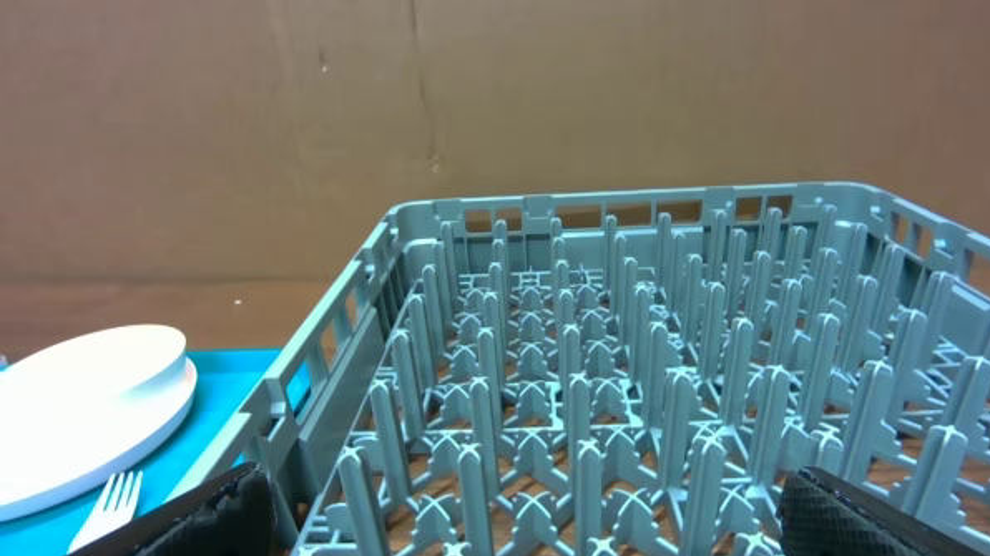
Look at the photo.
Projected onto the approach axis, the distance from the fingertips to the white plate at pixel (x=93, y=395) comes to 8.9 inches.
Projected onto the approach axis, the distance from the fingertips to the fork comes to 6.4 inches.
Projected onto the approach axis, the distance from the fingertips to the grey dish rack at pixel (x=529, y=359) comes to 11.7 inches.
From the hand camera's perspective, the fork is offset from the gripper centerline by 7.1 inches down.
For the fingers to line up with the fork, the hand should shift 9.8 inches left.
Relative to my fingers, the white plate is on my left.
